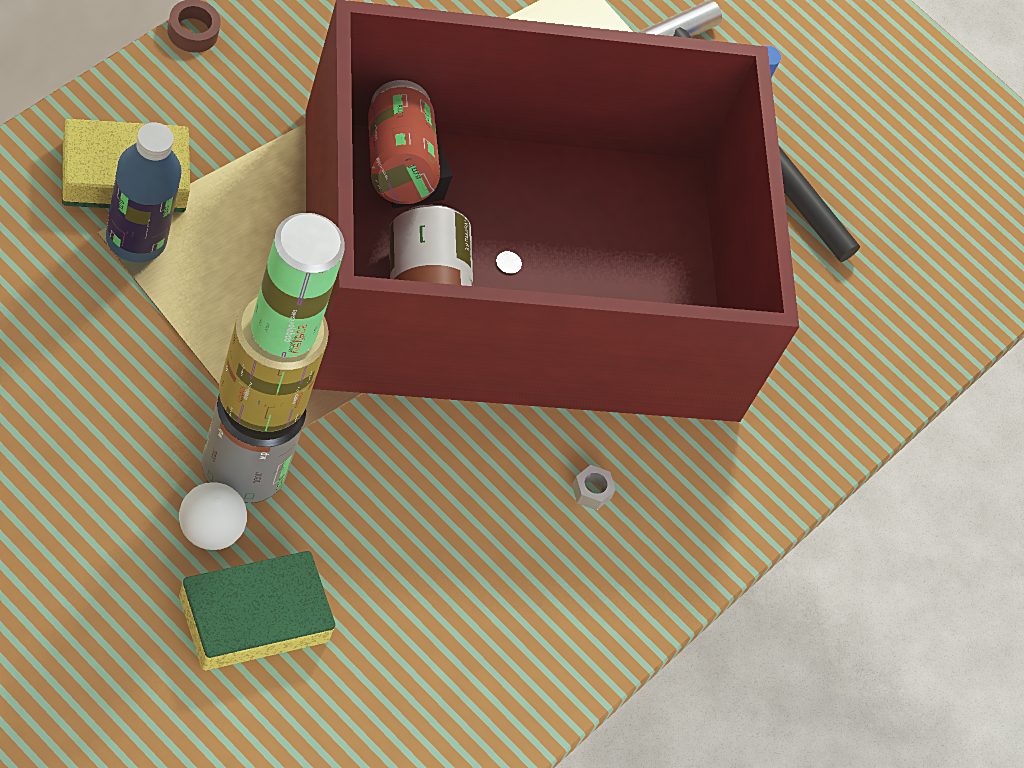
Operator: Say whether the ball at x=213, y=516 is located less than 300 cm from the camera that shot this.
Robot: yes
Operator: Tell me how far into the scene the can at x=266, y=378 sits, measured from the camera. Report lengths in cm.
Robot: about 206 cm
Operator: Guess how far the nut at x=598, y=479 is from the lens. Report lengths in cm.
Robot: about 231 cm
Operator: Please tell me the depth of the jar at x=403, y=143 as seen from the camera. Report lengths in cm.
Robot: about 227 cm
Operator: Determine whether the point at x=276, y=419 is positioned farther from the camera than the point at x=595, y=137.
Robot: no
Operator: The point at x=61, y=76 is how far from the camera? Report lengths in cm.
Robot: about 293 cm
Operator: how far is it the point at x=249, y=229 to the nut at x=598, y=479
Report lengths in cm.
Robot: about 39 cm
